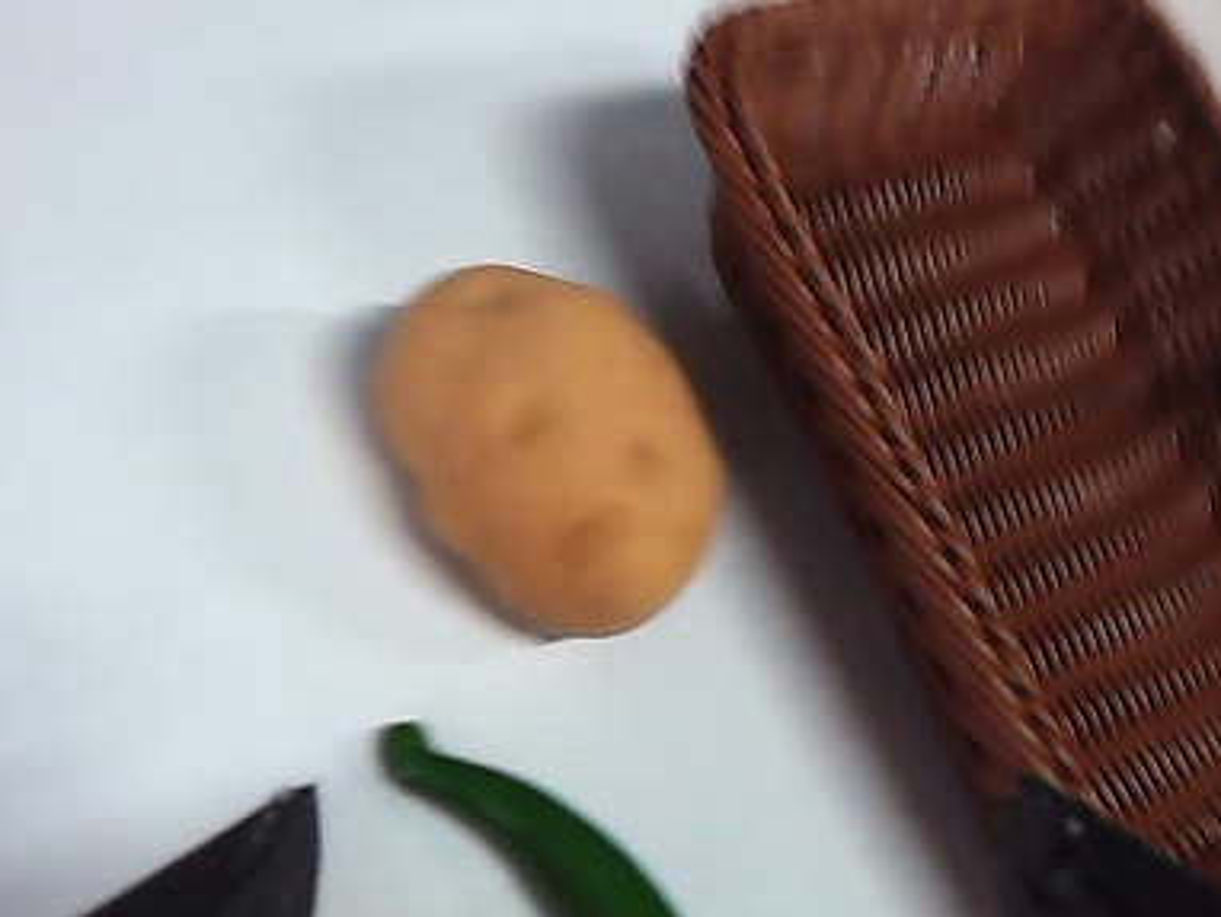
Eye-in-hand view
(1) the depth at the basket in centimetres?
Solution: 45.4cm.
(2) The potato width in centimetres?
Solution: 8.7cm.
(3) How far apart, point to point, are the basket at (x=1219, y=615) and the potato at (x=544, y=426) in centimetres?
Solution: 25.1cm.
